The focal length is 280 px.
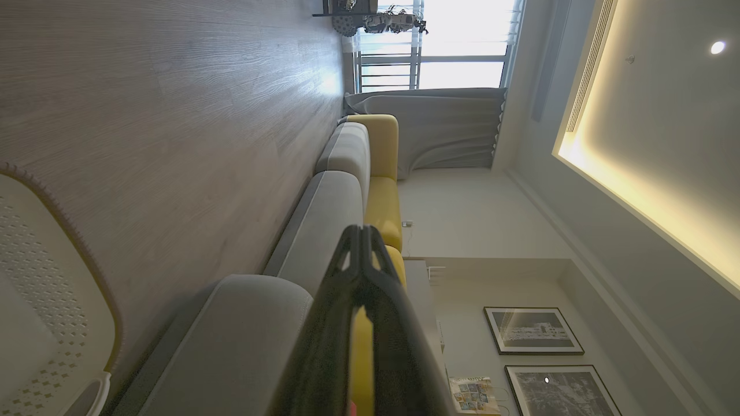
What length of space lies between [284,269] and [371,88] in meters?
3.406

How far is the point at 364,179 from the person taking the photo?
217.9 cm

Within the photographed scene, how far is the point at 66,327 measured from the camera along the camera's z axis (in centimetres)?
34.4

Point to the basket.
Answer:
(46, 301)

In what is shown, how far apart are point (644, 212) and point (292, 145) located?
2.922 metres

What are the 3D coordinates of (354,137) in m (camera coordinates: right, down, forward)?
(-0.118, -0.538, 2.475)

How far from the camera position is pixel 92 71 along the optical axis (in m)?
0.467

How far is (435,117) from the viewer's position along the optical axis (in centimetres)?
389.7

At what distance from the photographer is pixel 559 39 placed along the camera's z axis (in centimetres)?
344.7

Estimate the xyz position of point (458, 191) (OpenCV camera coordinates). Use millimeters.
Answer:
(1192, -108, 3748)

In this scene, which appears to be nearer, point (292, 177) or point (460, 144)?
point (292, 177)

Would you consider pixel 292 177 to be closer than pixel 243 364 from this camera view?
No

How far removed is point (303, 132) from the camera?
1.808m

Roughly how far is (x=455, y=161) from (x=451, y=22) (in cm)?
183.1

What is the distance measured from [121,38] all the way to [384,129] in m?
2.725

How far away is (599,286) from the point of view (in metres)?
2.376

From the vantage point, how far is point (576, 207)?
10.122 feet

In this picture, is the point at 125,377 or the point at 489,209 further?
the point at 489,209
